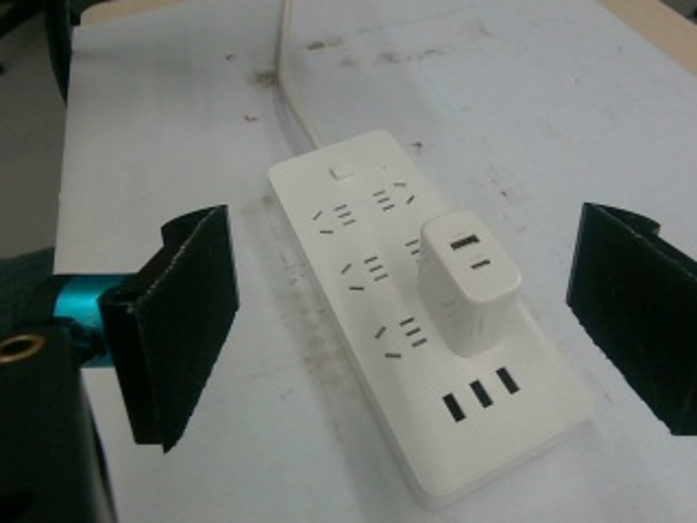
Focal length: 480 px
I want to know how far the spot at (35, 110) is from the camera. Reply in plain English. Depth: 62.3 inches.
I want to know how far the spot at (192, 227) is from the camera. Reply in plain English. Depth: 3.8 inches.
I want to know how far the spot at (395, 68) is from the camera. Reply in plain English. Depth: 16.1 inches.
